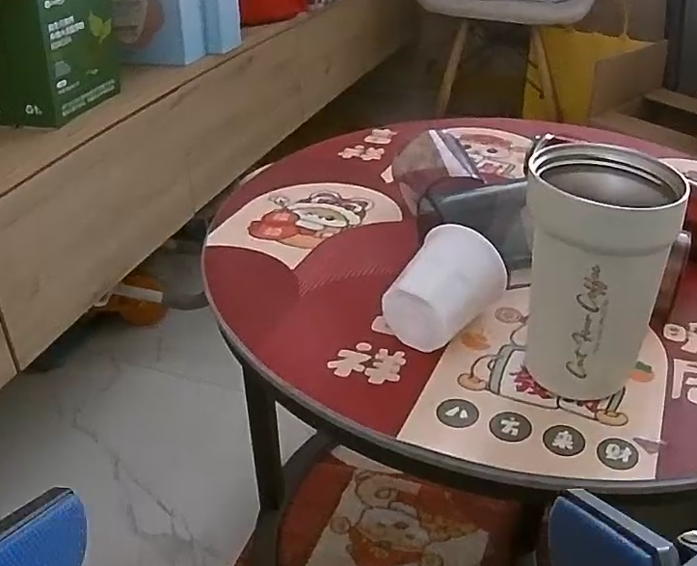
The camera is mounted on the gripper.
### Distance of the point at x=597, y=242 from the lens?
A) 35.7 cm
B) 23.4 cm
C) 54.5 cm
A

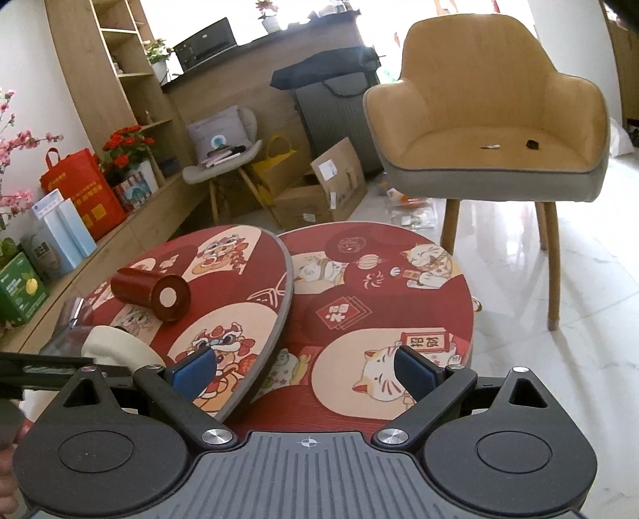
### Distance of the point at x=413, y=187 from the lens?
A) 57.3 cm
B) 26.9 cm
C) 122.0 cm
A

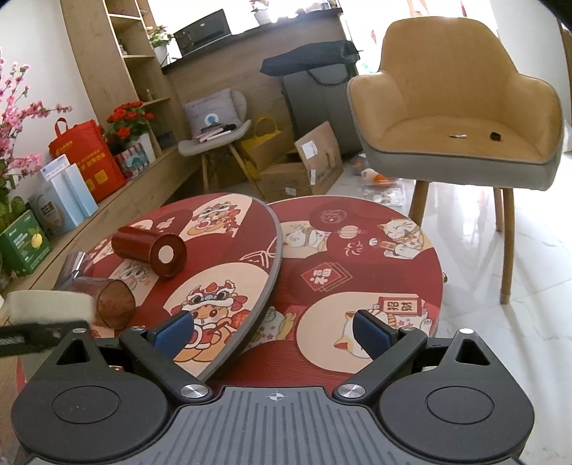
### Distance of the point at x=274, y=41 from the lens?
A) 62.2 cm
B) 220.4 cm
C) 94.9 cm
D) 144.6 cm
D

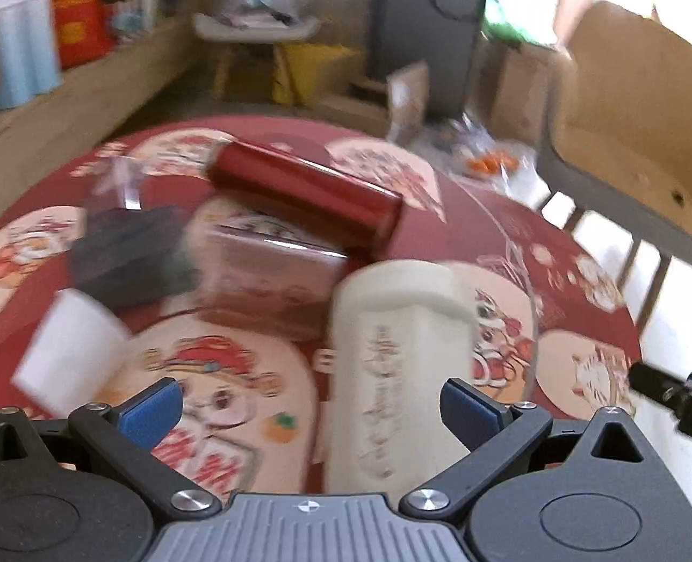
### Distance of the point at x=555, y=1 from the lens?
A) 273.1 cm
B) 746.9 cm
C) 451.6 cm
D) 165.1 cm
A

